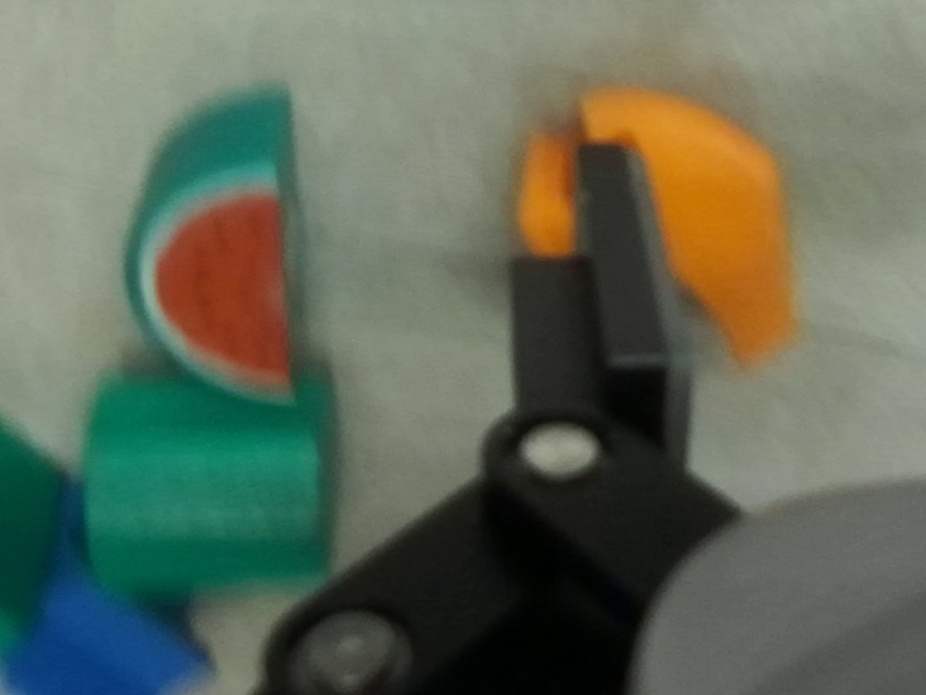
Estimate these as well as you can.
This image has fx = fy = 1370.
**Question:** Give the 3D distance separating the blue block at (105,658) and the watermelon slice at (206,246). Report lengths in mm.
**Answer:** That's roughly 103 mm.

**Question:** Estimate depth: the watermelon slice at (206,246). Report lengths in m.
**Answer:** Somewhere near 0.219 m.

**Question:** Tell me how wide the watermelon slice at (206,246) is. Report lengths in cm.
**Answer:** It's about 2.6 cm across.

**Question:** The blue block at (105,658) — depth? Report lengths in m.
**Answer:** Its depth is about 0.268 m.

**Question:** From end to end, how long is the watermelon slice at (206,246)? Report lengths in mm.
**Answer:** My estimate is 48 mm.

